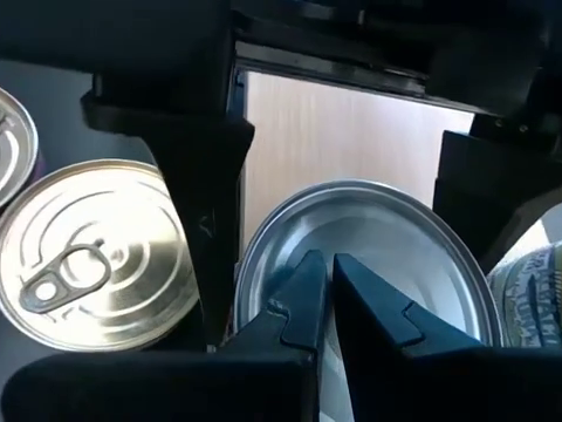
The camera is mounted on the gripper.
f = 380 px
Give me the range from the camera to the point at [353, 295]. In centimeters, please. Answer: Around 8.0 centimeters
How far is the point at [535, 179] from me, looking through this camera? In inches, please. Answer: Around 4.2 inches
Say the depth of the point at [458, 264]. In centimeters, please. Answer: Around 11.9 centimeters
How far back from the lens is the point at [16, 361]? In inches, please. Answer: Around 6.2 inches
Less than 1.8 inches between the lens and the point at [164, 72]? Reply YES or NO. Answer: NO
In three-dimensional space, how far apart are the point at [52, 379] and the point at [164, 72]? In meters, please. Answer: Around 0.046 meters
